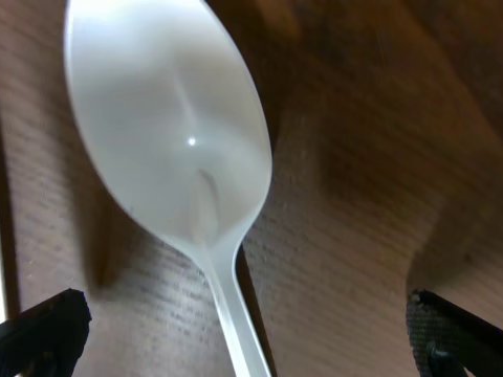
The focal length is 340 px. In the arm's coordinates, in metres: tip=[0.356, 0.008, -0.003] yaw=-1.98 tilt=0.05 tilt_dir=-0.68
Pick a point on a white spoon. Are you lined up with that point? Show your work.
White spoon: at (170, 116)
Spot straight below the gripper: (240, 309)
Offset right in the image ~ -0.016 m
Offset up in the image ~ 0.054 m
Image right, in the arm's axes = (cos(yaw), sin(yaw)) = (cos(-1.98), sin(-1.98)) = (-0.398, -0.917)
Image up, in the arm's axes = (-sin(yaw), cos(yaw)) = (0.917, -0.398)
Move = offset right * image right + offset up * image up = -0.016 * (-0.398, -0.917) + 0.054 * (0.917, -0.398) = (0.056, -0.007) m
New position = tip + move = (0.356, 0.008) + (0.056, -0.007) = (0.412, 0.001) m
Length of the move = sqrt(0.056**2 + (-0.007)**2) = 0.056 m
Lined up (within 0.02 m)? 0.056 >= 0.02, so no
